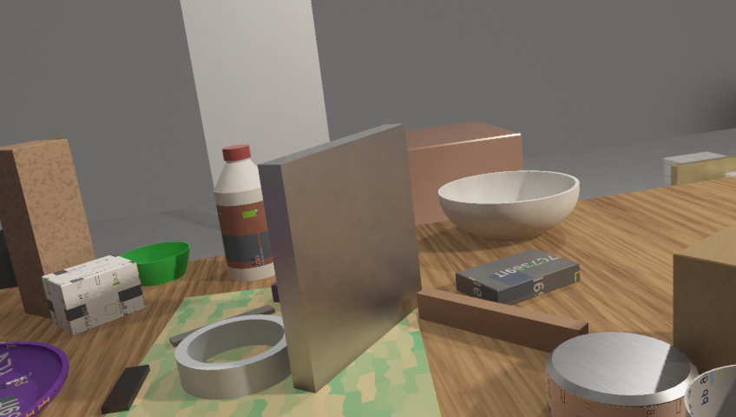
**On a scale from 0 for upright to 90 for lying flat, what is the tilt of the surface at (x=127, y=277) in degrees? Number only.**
0

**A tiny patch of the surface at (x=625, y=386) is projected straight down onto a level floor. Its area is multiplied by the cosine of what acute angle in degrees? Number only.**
0

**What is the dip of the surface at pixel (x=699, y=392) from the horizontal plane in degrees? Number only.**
87

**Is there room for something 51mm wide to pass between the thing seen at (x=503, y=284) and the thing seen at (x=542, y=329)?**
nope

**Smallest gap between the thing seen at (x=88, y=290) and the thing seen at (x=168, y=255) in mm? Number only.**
24

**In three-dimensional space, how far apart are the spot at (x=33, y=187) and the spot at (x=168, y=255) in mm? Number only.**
196

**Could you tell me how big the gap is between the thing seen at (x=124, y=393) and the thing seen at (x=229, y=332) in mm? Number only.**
30

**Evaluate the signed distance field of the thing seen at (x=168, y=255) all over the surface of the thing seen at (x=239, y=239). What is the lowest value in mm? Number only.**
50

